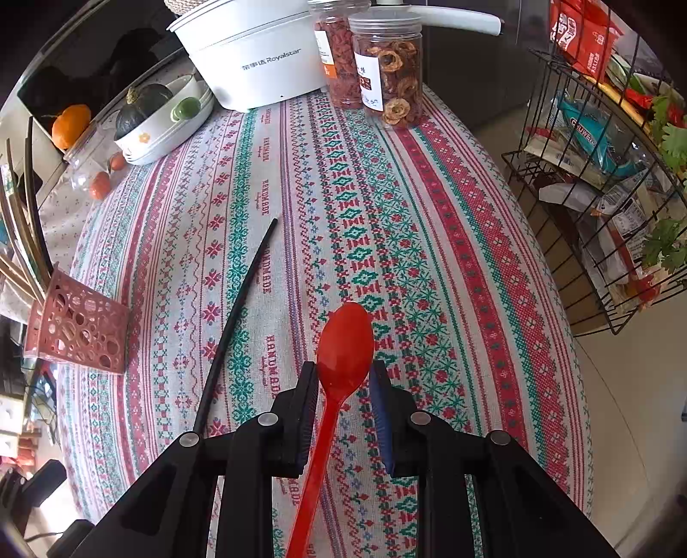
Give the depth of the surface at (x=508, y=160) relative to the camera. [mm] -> Roughly 298 millimetres.
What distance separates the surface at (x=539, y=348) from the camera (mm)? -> About 126 millimetres.
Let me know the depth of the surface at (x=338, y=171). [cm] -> It's roughly 20 centimetres from the lens.
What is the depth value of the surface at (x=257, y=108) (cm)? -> About 27 centimetres.
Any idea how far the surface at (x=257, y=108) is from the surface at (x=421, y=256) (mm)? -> Somewhere around 295 millimetres.
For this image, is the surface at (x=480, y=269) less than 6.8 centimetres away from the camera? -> No
